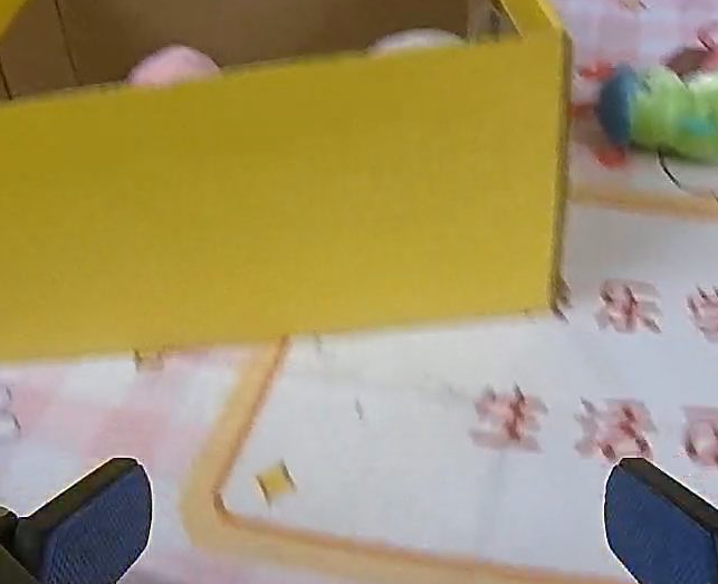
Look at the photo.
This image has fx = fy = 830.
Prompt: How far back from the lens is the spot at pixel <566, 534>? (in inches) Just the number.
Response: 9.8

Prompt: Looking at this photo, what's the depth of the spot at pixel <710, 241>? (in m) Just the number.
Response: 0.342

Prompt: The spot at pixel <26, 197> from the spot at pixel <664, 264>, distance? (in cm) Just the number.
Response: 25.3

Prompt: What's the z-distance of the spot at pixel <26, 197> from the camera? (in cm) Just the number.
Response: 27.1

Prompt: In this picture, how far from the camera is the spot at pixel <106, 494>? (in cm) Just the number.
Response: 11.4

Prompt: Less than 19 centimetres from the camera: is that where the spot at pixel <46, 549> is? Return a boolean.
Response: true

